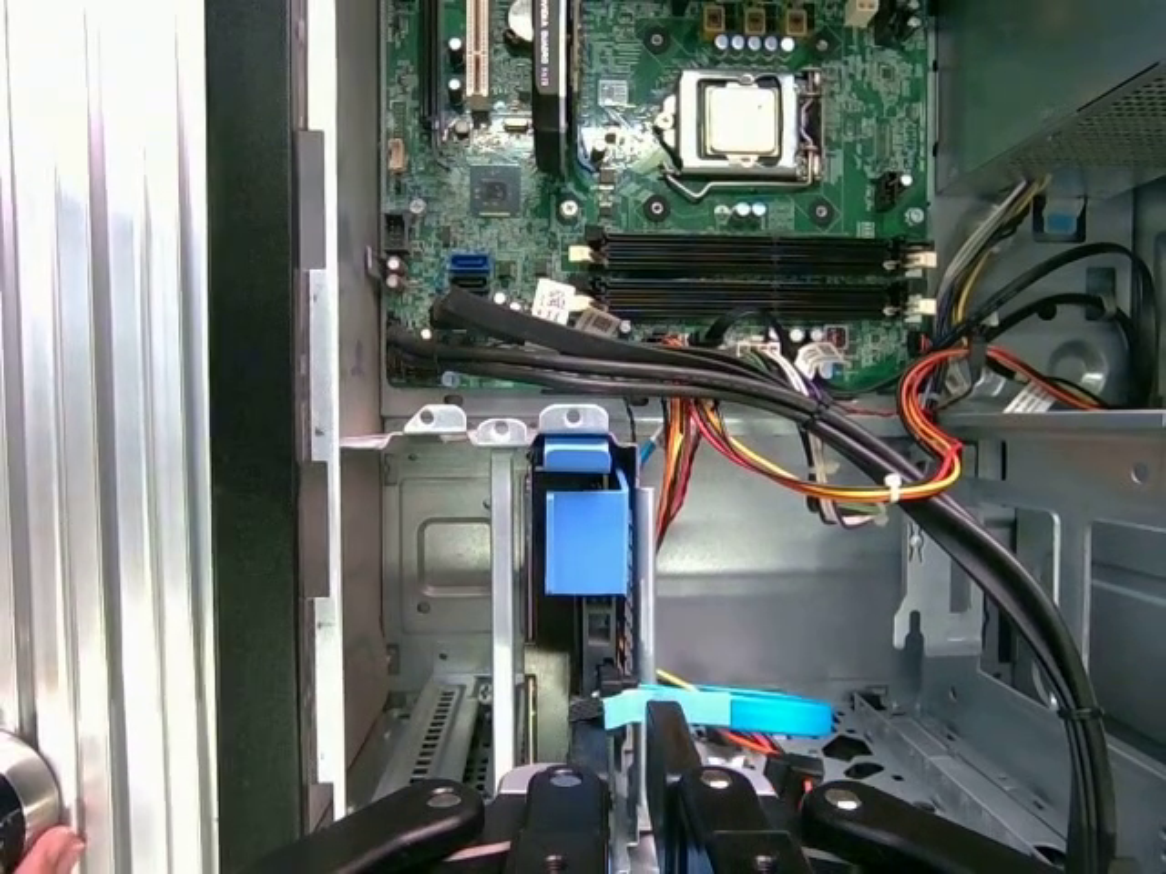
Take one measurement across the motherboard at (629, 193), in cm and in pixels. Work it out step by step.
Actual size: about 24.6 cm
Opposite edges: (383, 193), (926, 193)
Apparent size = 926 - 383 = 543 px
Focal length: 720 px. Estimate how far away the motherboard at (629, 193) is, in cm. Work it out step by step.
Depth = focal length * actual size / apparent size = 720 * 24.6 / 543 = 32.6 cm
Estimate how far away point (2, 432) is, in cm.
32.6
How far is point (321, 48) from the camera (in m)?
0.166
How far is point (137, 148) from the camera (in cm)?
32.4
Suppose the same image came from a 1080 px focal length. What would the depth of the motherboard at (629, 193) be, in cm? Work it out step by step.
Depth = focal length * actual size / apparent size = 1080 * 24.6 / 543 = 48.9 cm
